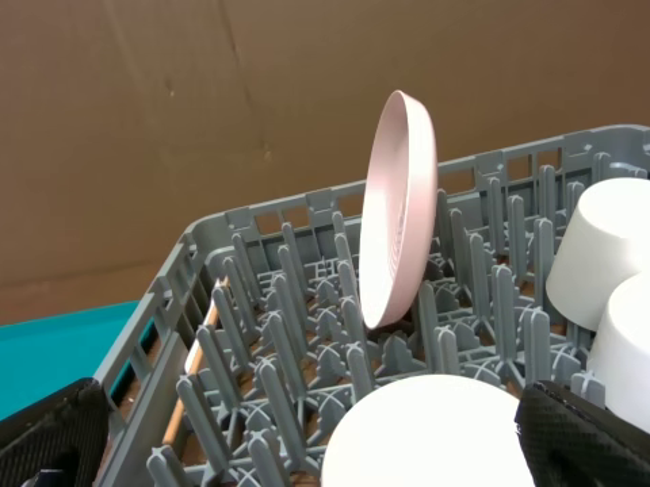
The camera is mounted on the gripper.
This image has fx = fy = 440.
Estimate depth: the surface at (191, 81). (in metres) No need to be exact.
I'd say 0.56 m.

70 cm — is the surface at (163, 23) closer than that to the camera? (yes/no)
Yes.

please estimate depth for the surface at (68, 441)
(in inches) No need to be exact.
3 in from the camera.

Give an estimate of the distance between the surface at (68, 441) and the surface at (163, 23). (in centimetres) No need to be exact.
That's roughly 57 cm.

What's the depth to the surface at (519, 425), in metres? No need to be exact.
Depth: 0.10 m.

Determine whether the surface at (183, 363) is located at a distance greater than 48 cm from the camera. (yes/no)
No.

